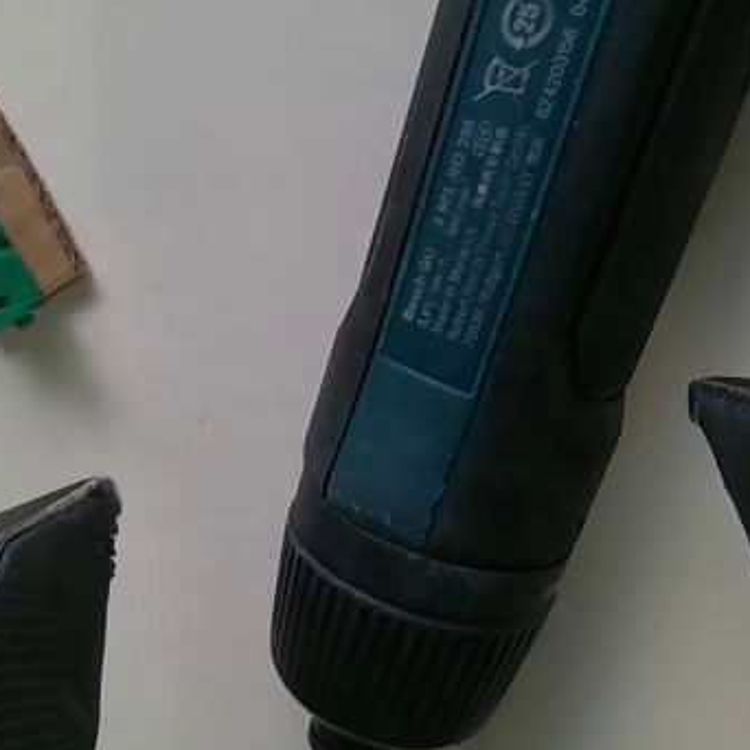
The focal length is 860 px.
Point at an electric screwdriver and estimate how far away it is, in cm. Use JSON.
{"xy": [604, 18], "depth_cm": 8.2}
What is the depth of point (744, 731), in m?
0.12
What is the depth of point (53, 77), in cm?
12.6
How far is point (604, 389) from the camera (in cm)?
9.5
